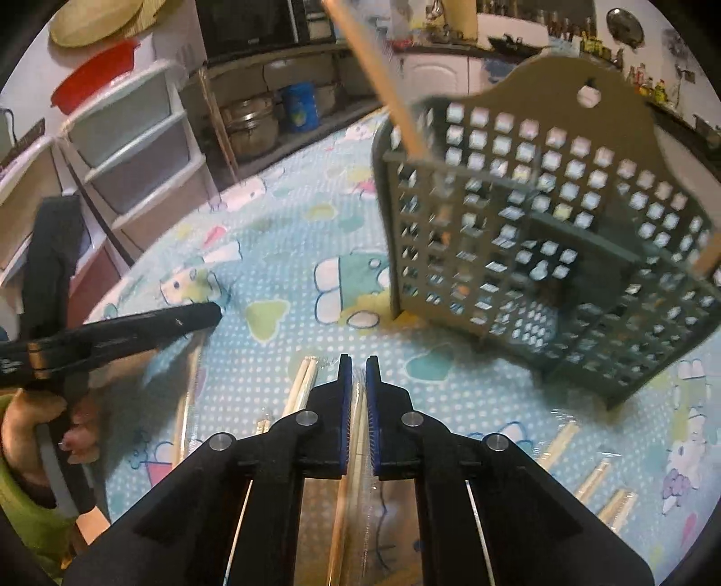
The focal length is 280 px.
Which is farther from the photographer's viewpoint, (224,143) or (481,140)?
(224,143)

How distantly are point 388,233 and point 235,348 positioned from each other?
0.419 feet

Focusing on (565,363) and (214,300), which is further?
(214,300)

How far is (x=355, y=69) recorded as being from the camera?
1.255 meters

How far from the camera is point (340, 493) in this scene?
111mm

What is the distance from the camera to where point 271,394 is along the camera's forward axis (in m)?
0.152

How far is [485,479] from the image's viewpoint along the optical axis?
0.058 metres

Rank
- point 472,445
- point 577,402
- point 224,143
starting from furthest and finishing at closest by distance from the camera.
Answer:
point 224,143 > point 577,402 > point 472,445

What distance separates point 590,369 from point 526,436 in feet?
0.174

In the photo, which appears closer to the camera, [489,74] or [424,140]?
[424,140]

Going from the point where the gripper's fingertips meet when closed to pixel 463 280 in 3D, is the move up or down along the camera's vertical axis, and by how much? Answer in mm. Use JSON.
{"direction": "up", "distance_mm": 44}

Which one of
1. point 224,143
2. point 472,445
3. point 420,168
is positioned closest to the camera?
point 472,445

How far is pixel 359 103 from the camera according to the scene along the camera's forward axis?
118.6cm

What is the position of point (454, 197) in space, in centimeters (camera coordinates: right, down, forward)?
(3.7, -3.8, 9.6)

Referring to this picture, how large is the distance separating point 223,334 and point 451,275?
0.159 metres

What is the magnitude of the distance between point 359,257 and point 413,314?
0.066 meters

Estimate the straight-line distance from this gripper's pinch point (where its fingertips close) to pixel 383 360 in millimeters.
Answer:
32

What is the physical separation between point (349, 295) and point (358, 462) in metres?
0.109

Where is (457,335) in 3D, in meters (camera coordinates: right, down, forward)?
(0.061, 0.024, 0.161)

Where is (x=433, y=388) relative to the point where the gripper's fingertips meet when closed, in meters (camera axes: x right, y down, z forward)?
(0.041, 0.014, 0.014)

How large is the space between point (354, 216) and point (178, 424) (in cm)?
22.5

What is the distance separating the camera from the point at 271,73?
3.192ft

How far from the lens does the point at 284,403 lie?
0.148m

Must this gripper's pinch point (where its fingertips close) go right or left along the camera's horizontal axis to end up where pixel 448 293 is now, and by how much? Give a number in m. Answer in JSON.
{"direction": "right", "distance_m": 0.046}

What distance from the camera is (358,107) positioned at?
3.656ft

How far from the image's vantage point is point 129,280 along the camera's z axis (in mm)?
238

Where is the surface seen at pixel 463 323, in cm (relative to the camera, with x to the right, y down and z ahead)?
(6.1, 1.6, 15.2)
